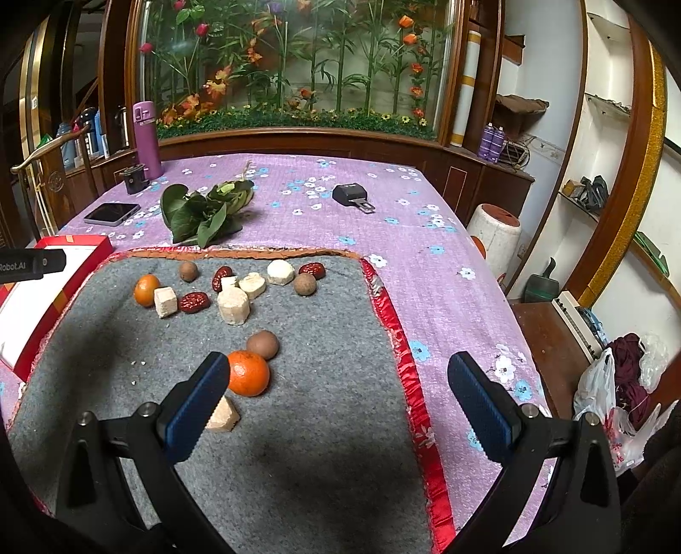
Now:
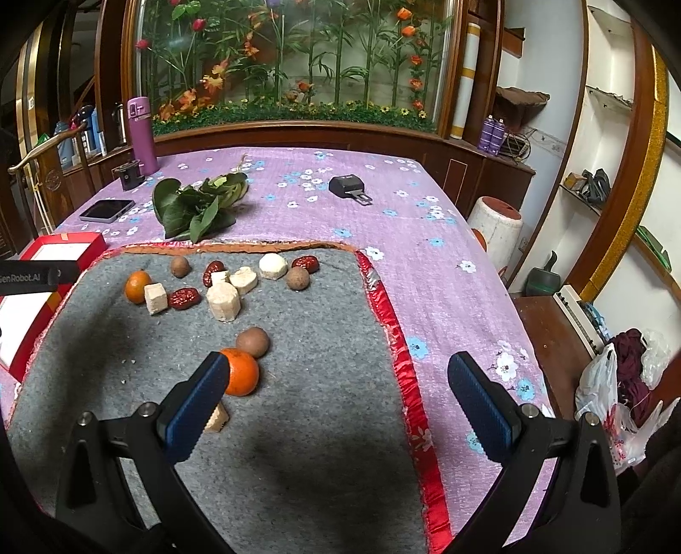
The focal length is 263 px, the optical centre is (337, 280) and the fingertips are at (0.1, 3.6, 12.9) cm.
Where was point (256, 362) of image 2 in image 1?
[267, 364]
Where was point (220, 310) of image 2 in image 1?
[230, 313]
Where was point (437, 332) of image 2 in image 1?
[438, 336]
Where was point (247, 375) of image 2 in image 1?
[257, 376]
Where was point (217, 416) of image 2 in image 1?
[230, 415]
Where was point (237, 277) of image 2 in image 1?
[246, 282]
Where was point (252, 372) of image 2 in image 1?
[262, 373]
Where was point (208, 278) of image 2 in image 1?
[217, 283]
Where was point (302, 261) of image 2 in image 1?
[309, 267]
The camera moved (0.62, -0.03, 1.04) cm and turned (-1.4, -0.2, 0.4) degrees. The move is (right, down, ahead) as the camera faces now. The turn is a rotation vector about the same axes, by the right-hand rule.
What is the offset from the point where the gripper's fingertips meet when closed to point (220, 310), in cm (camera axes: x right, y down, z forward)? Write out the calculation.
Same point in image 1: (230, 313)
Lens distortion: too large to triangulate
Depth ≈ 20.0 cm
Right of the camera ≈ -9.6 cm
Down from the camera ≈ 2.4 cm
From the fingertips = (right, down, depth) − fingertips = (-9.6, 2.4, 20.0) − (0.1, 3.6, 12.9) = (-9.7, -1.2, 7.1) cm
Would the fingertips close on that exact spot? no
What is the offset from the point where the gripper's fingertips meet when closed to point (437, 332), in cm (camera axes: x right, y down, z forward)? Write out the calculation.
Same point in image 1: (438, 336)
Lens distortion: small
Without the rotation = (438, 336) rotated by (1.4, 0.2, -0.4) degrees = (439, 329)
Parallax in y = 329 − 332 = -3 px, too small to triangulate
Depth ≈ 22.2 cm
Right of the camera ≈ 9.1 cm
Down from the camera ≈ 4.6 cm
From the fingertips = (right, down, depth) − fingertips = (9.1, 4.6, 22.2) − (0.1, 3.6, 12.9) = (9.0, 1.0, 9.3) cm
Would the fingertips close on that exact spot? no
